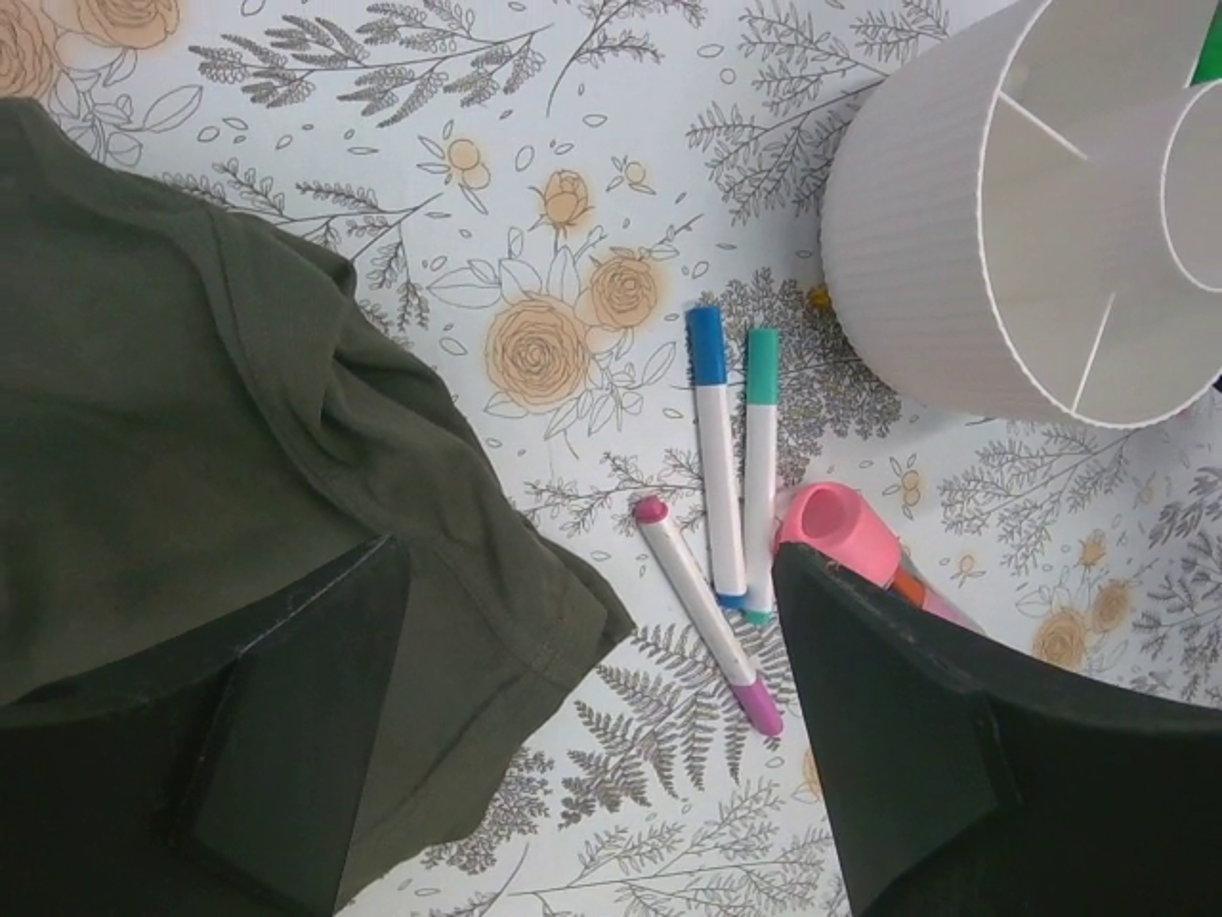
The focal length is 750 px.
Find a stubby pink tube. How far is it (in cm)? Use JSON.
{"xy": [841, 532], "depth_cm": 28.8}
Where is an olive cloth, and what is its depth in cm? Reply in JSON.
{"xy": [189, 440], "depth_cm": 21.4}
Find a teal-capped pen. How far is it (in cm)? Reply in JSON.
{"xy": [758, 469], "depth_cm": 30.4}
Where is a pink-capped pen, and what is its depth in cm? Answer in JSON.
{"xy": [705, 616], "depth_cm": 30.4}
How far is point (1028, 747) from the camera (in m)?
0.064
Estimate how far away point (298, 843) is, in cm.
9.9
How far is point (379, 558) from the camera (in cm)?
13.5
